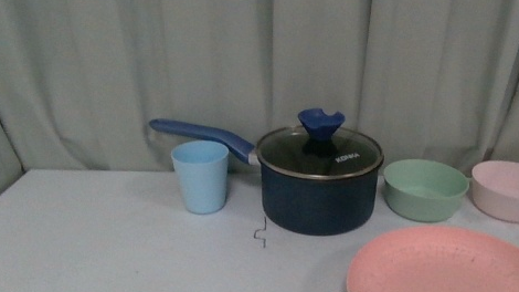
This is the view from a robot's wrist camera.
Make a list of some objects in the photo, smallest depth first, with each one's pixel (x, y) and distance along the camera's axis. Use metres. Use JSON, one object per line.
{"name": "light blue cup", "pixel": [200, 166], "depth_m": 0.562}
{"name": "dark blue saucepan", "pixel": [266, 184], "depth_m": 0.575}
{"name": "green bowl", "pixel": [422, 190], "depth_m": 0.670}

